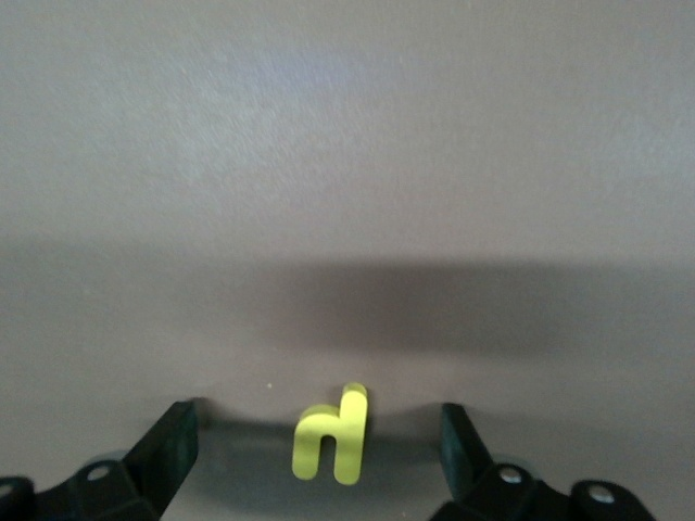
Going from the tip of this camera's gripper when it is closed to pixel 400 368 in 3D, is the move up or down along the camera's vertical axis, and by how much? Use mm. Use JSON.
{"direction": "up", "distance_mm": 23}

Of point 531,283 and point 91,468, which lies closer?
point 91,468

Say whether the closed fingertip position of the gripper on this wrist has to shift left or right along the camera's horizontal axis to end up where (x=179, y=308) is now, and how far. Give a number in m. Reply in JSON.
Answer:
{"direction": "left", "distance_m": 0.049}

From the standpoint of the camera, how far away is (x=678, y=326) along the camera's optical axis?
0.137m

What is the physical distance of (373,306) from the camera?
14.2 centimetres

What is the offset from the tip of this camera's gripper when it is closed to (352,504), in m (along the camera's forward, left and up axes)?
(-0.013, -0.012, -0.028)

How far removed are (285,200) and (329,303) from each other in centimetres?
3.8

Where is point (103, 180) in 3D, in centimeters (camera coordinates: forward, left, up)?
(14.3, 8.4, 2.8)

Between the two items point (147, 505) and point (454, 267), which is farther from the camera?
point (454, 267)

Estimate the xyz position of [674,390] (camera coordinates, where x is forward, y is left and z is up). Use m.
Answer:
(0.140, -0.109, -0.043)

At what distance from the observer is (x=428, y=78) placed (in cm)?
13.3

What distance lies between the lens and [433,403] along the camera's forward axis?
0.145 meters

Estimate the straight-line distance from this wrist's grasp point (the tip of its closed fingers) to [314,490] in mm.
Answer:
26

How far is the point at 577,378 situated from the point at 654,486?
0.156 feet

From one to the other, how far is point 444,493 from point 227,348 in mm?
92

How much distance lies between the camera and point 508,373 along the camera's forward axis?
0.466 ft

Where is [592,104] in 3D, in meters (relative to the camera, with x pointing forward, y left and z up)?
(0.131, -0.076, 0.050)

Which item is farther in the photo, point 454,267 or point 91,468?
point 454,267

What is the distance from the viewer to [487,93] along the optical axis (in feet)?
0.435

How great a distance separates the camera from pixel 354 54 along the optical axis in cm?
13.4

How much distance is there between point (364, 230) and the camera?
0.140 m

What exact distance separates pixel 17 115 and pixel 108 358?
89 millimetres

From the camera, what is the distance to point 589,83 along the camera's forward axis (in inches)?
5.14

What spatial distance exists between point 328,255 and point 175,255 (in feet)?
0.174

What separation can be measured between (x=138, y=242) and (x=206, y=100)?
54 mm
